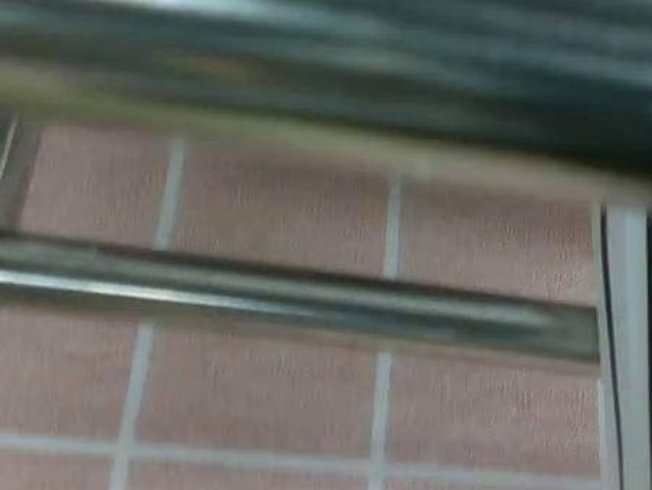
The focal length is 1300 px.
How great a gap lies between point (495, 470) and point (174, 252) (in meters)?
0.077

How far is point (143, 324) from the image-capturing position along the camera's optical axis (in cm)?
26.4

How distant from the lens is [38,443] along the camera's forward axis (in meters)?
0.254

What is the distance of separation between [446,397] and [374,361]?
0.66 inches

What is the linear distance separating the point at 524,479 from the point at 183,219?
90 millimetres

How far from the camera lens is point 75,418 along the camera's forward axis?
257 millimetres

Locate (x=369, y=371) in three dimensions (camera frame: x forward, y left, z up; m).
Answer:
(0.271, -0.009, -0.026)

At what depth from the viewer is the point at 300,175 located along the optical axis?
292 mm

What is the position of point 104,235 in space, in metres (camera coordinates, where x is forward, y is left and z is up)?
(0.277, 0.045, 0.002)

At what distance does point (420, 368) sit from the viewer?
10.74 inches

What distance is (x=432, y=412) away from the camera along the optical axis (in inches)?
10.56

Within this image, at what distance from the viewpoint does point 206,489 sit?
254 millimetres

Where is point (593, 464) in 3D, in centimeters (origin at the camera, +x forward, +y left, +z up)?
(26.7, -5.5, -4.5)

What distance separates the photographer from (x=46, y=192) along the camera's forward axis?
11.05 inches

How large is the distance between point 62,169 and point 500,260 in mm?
96

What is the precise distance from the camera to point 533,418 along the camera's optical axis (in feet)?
0.886
